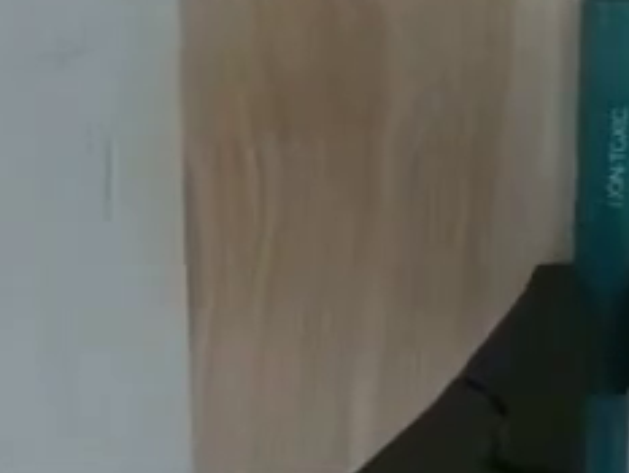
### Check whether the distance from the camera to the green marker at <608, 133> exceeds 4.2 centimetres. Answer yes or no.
yes

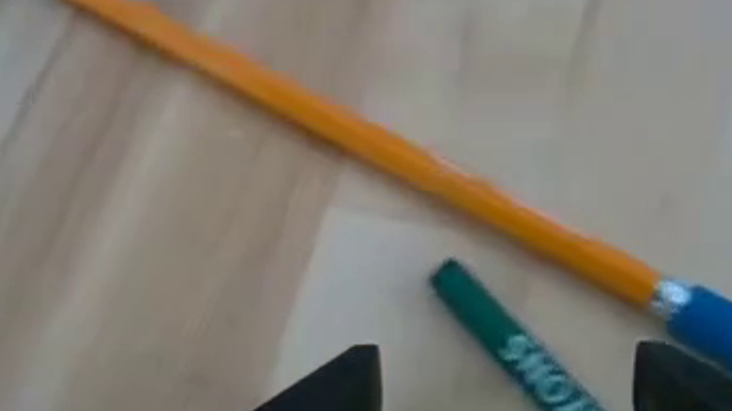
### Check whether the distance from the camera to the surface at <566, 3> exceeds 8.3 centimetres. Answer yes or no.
yes

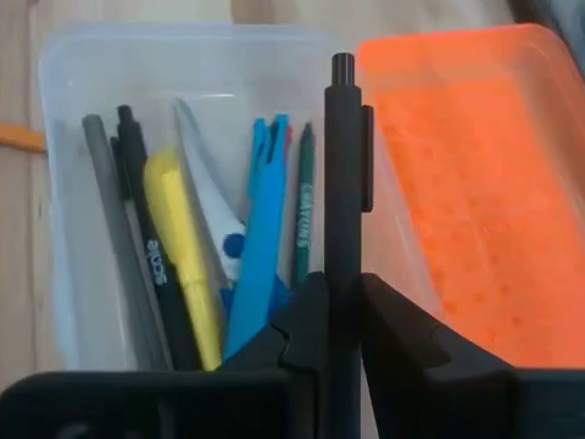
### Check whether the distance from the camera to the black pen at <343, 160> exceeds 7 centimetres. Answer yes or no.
yes

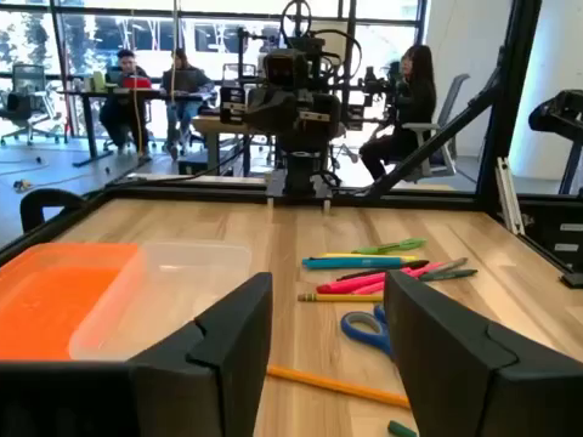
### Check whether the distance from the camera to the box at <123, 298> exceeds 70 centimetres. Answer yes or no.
no

